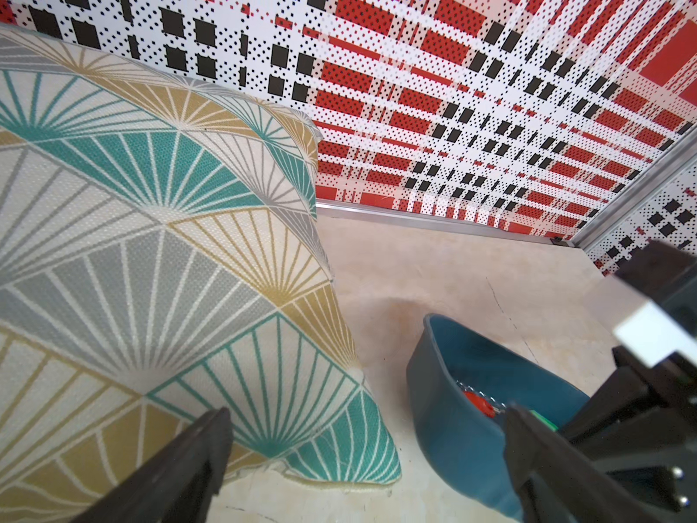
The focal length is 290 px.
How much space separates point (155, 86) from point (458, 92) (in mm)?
387

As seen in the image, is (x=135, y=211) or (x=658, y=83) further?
(x=658, y=83)

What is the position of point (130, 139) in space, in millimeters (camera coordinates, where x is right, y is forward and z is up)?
(-132, 187, 70)

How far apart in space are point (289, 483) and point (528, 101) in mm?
573

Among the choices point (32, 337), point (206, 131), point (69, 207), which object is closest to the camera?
point (32, 337)

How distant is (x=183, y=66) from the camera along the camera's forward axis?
1.159 ft

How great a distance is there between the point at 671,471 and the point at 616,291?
91 mm

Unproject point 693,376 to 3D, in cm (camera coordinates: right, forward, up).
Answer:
(19.6, 15.5, -6.1)

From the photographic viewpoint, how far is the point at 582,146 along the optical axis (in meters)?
0.535

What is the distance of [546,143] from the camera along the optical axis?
52.1 centimetres

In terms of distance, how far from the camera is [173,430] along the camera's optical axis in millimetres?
146

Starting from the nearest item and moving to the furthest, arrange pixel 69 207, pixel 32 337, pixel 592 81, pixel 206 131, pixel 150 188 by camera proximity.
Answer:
1. pixel 32 337
2. pixel 69 207
3. pixel 150 188
4. pixel 206 131
5. pixel 592 81

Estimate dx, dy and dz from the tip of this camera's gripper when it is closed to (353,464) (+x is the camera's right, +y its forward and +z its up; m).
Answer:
(-0.002, 0.095, -0.073)

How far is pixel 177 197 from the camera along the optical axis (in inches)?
7.04

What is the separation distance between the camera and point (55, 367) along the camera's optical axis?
131mm

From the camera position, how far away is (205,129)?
0.743 feet

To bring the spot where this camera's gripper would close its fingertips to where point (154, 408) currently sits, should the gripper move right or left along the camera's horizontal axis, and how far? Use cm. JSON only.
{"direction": "left", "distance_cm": 9.6}

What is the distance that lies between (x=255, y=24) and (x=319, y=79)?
0.089 metres

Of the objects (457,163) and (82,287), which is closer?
(82,287)

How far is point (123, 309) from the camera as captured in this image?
144 millimetres

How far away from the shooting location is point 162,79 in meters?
0.255

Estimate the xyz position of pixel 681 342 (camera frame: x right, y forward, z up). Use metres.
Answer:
(0.148, 0.122, -0.034)

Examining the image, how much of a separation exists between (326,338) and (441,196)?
1.557 feet

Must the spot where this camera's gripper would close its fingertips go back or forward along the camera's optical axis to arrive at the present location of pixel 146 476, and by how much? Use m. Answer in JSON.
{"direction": "back", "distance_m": 0.026}

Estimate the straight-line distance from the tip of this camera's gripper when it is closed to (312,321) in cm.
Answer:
10.6

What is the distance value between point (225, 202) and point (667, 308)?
24.0cm

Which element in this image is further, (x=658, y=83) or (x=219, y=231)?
(x=658, y=83)
